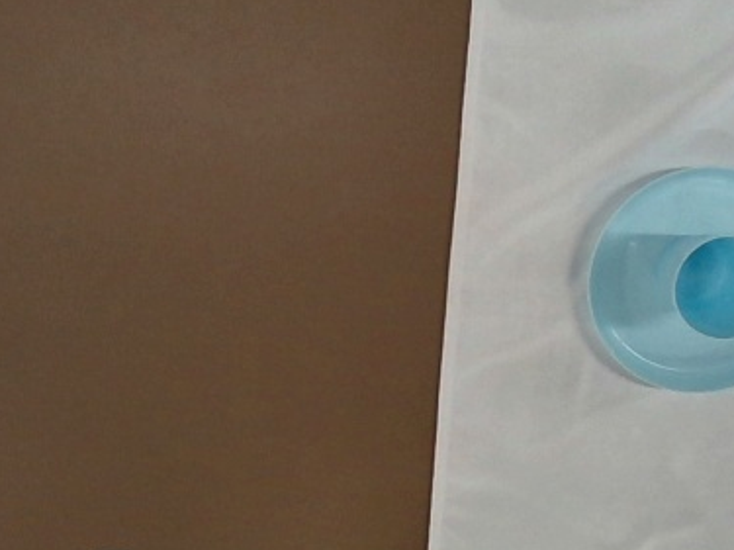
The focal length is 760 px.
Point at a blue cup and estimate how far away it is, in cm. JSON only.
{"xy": [725, 280], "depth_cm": 60.9}
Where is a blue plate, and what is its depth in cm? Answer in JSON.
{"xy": [631, 288], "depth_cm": 62.3}
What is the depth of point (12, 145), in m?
0.629
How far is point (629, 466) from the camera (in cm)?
66.0
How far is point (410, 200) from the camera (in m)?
0.622
